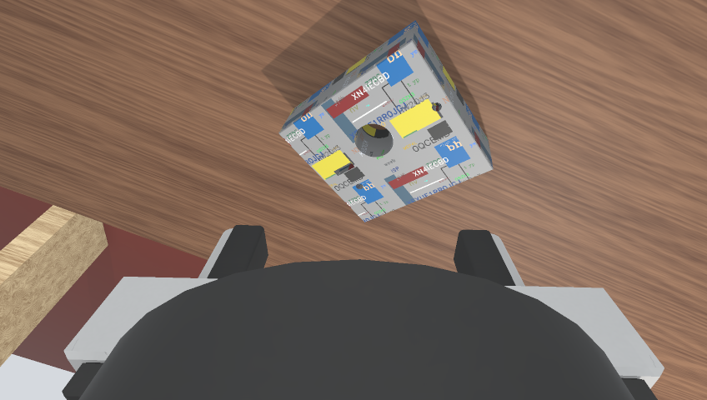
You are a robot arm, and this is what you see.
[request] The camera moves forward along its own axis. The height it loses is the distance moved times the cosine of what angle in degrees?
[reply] 44
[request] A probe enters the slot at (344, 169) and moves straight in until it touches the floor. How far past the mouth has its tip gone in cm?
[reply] 0.7
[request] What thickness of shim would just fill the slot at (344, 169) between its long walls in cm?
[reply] 0.5
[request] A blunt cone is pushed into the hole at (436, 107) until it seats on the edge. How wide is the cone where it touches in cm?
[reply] 0.5
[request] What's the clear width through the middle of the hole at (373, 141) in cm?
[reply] 2.4
